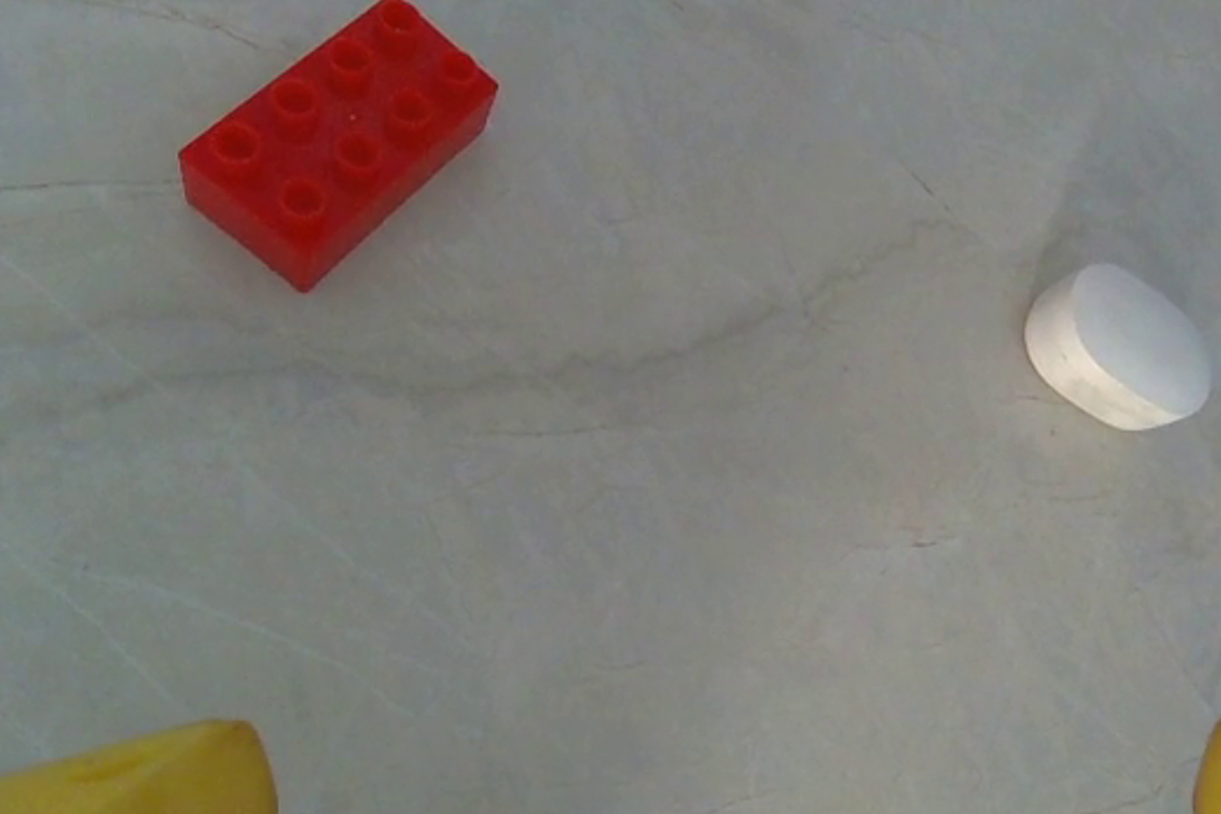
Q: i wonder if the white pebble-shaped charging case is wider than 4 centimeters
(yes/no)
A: Yes.
